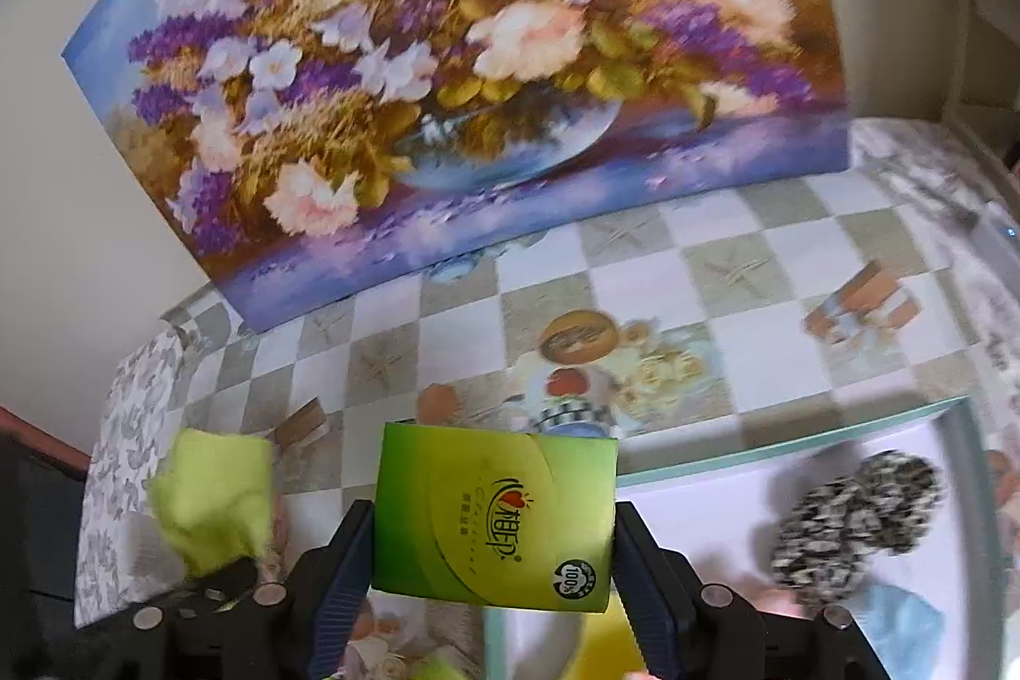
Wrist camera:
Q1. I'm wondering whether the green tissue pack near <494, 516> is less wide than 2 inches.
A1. No.

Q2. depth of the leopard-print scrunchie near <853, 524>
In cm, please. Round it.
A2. 15

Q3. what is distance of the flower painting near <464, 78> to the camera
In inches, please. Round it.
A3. 9

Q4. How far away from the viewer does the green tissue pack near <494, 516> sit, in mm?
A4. 105

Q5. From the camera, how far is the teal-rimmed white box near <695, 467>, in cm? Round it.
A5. 20

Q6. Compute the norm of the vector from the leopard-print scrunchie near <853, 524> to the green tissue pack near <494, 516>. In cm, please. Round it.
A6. 18

